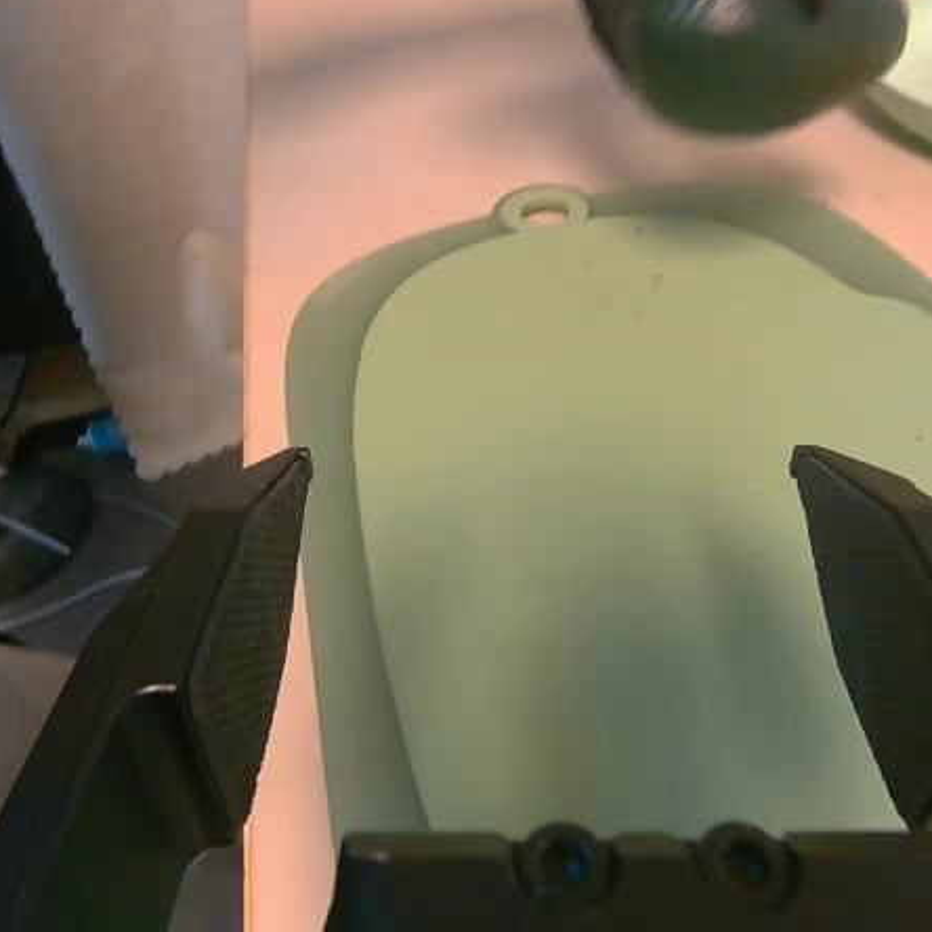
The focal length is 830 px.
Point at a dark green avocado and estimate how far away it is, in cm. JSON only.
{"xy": [727, 51], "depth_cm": 22.0}
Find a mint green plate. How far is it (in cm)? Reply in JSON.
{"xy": [567, 626], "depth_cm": 20.0}
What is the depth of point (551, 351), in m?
0.27
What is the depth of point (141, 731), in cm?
7.8
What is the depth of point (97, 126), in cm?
90.9
